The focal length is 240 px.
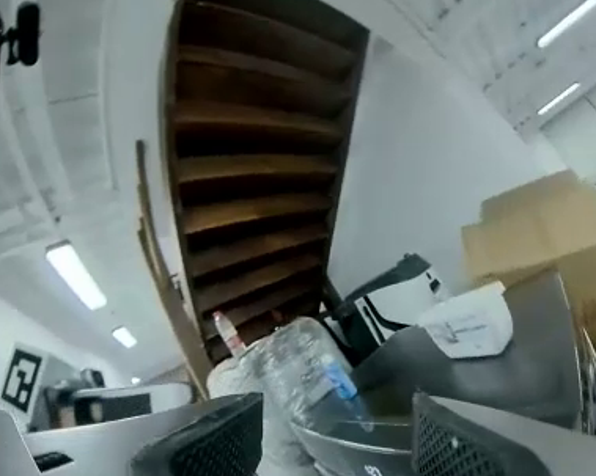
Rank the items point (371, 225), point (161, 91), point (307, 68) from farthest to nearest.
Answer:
point (371, 225) > point (307, 68) > point (161, 91)

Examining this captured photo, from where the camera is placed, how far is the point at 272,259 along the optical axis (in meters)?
1.847

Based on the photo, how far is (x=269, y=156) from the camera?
1468mm

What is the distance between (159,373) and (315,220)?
509.7 centimetres

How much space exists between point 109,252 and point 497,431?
2750mm

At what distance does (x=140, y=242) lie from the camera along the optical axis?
174.7 cm

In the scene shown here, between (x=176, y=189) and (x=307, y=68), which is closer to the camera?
(x=176, y=189)

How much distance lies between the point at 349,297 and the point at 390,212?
0.678m

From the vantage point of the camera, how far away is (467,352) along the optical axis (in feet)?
0.977

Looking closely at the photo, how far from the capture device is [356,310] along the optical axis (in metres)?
1.329

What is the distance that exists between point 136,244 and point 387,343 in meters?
2.457

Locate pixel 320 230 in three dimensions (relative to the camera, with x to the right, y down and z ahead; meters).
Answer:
(0.180, -0.067, 1.956)

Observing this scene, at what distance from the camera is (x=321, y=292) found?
2246 mm

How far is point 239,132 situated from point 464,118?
1294 mm

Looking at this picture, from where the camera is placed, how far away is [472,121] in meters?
1.156

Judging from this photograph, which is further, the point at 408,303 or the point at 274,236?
the point at 274,236

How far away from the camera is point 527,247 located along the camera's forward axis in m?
0.586

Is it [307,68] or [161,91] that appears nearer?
[161,91]

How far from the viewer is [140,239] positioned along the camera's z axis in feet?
5.744

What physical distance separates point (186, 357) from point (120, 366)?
166.15 inches

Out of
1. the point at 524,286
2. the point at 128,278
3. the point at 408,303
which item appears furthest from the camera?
the point at 128,278

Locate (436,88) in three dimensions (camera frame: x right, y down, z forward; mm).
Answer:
(823, -978, 1257)

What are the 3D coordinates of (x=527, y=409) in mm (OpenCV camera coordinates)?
(227, 162, 129)
